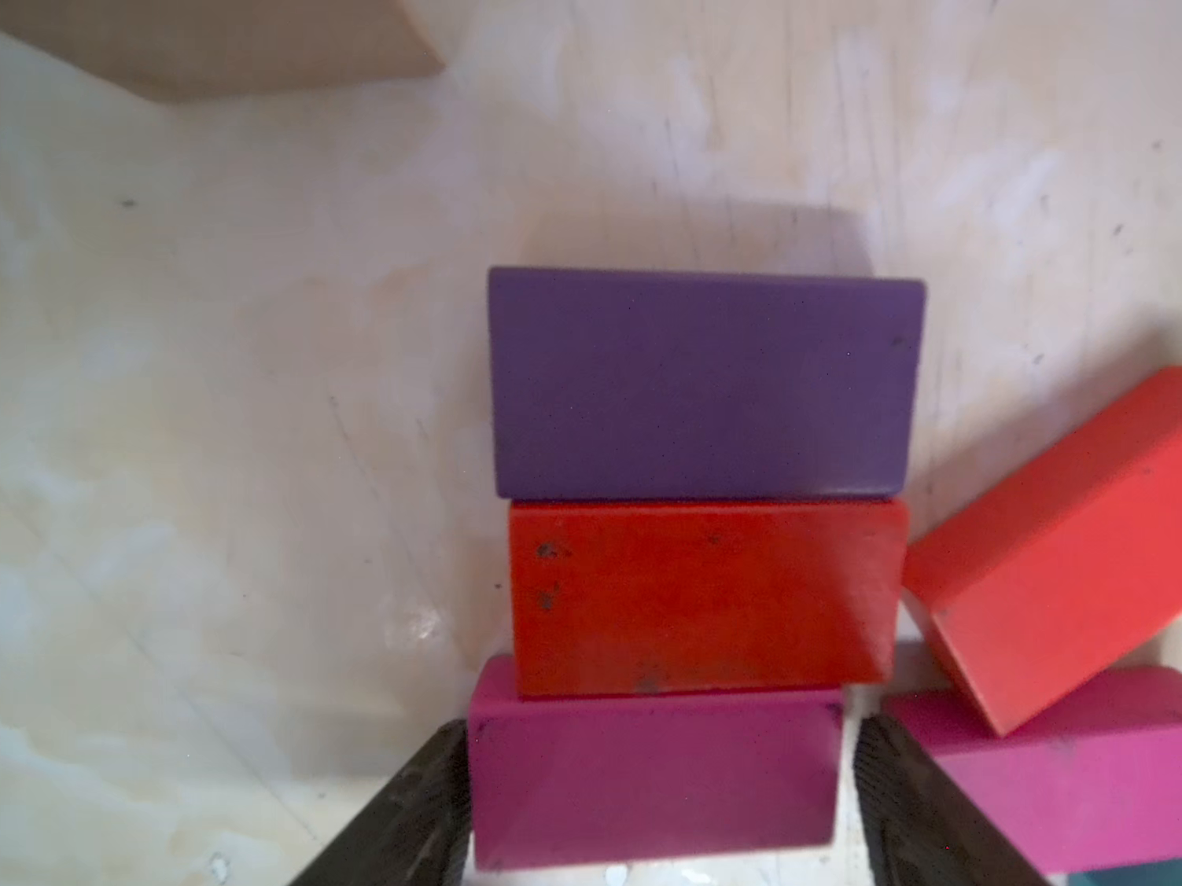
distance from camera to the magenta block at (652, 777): 3.4 in
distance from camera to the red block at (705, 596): 3.1 in
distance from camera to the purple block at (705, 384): 2.9 in
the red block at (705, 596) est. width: 1.1 in
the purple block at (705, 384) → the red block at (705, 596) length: 1.2 in
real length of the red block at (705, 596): 2.3 in
